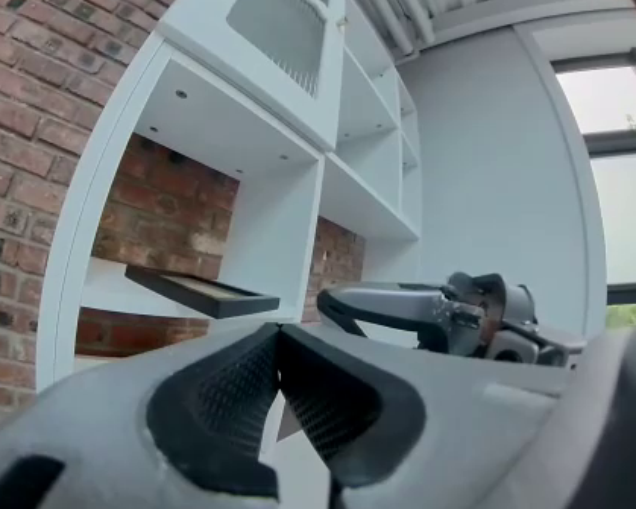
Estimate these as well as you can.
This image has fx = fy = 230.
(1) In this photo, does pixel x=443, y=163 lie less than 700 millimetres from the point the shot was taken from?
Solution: No.
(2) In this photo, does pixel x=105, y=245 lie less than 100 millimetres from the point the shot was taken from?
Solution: No.
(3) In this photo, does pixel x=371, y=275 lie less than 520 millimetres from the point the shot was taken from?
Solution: No.
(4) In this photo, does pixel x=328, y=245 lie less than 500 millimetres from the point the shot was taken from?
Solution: No.
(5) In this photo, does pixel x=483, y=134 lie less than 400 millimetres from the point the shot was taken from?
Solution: No.
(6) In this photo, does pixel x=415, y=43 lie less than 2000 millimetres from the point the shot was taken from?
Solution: Yes.
